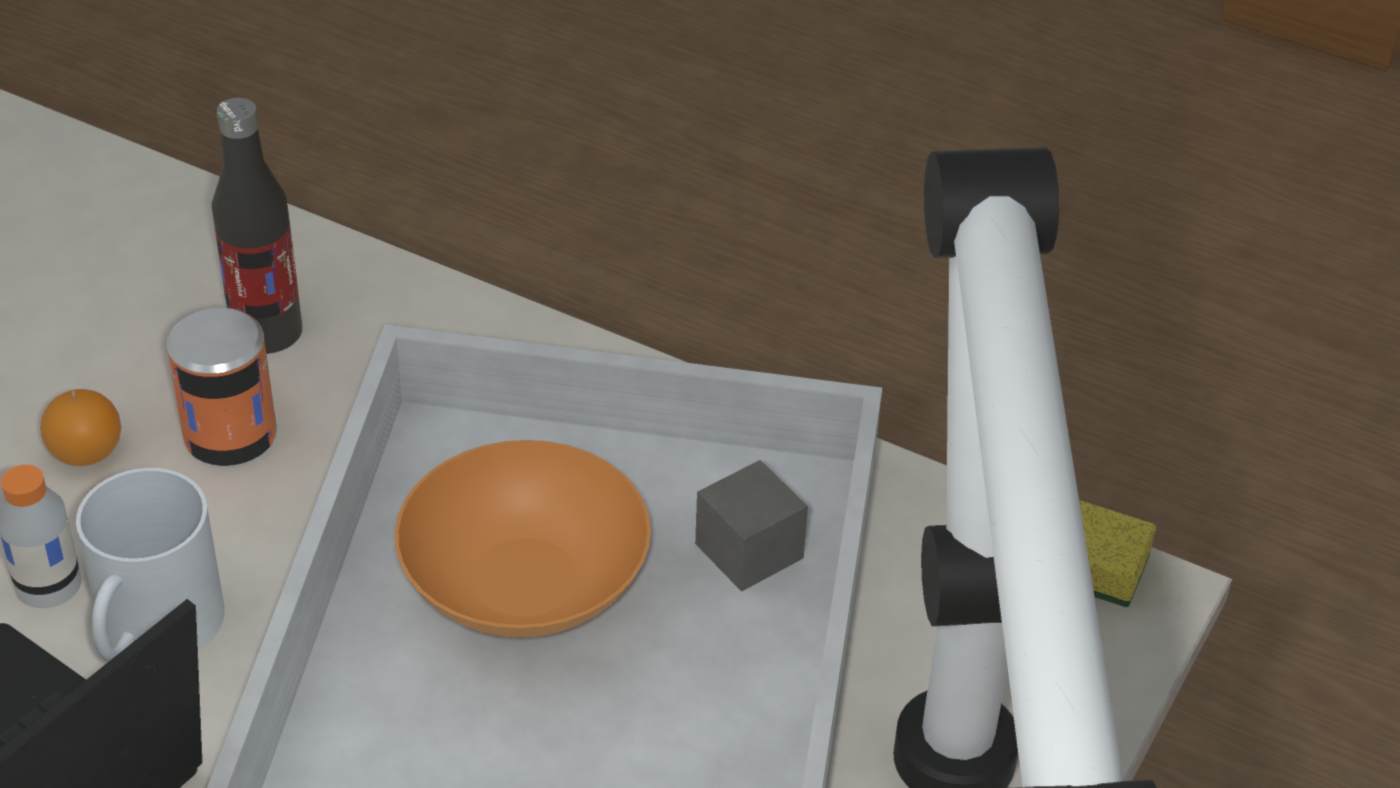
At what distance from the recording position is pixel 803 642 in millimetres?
1753

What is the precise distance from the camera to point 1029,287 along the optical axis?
4.567 feet

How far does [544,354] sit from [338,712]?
1.116 feet

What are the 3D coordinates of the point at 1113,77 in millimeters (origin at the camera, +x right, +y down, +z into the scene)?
(614, -470, 3509)

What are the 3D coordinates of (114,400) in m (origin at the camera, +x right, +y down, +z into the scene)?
(-0.477, 0.005, 1.924)

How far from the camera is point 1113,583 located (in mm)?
1778

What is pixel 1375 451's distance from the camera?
295.3 centimetres

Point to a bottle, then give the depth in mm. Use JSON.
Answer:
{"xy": [254, 231], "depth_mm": 1877}

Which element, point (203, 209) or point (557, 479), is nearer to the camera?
point (557, 479)

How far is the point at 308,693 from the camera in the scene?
170.7 cm

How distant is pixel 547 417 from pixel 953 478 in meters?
0.493

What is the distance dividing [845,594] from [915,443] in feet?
4.143

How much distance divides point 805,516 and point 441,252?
1.494 metres

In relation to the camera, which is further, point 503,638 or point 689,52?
point 689,52

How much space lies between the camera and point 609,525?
180.2cm

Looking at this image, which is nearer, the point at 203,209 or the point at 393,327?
the point at 393,327

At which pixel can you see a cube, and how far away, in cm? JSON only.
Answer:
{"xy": [750, 525], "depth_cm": 175.6}

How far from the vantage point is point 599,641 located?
174.9 cm

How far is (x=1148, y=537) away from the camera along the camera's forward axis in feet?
5.888
